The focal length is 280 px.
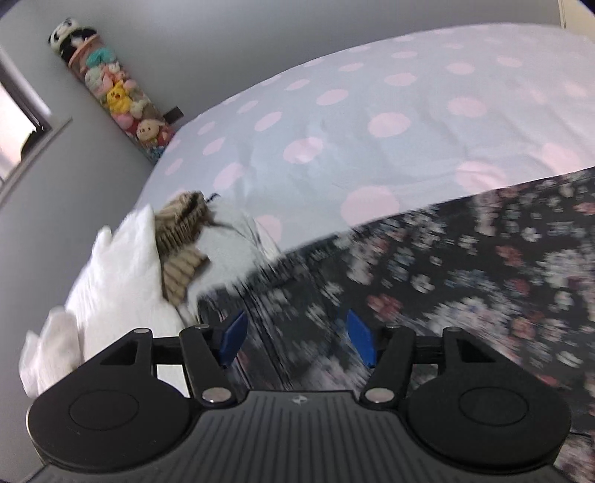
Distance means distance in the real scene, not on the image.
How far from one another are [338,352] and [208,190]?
1.350 ft

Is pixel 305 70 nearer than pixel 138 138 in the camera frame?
Yes

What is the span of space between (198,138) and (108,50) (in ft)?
4.529

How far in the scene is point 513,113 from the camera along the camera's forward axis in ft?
1.010

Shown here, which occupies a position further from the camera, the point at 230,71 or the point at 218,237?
the point at 230,71

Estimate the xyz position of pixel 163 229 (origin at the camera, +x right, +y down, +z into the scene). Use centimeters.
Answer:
(-15.8, -1.8, 29.6)

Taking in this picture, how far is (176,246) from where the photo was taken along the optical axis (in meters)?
0.297

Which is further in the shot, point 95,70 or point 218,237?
point 95,70

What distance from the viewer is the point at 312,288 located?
0.244m

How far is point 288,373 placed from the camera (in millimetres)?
212

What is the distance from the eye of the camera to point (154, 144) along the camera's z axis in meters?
1.615

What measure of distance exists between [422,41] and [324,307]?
2.690ft

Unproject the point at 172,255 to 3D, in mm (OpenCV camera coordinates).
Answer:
(-140, 12, 285)

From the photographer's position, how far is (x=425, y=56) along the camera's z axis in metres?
0.513

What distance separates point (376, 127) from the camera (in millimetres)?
409

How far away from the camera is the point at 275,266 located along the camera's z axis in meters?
0.238

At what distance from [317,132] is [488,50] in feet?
1.812

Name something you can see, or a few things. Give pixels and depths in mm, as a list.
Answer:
- pink-dotted bedsheet (372, 111): 442 mm
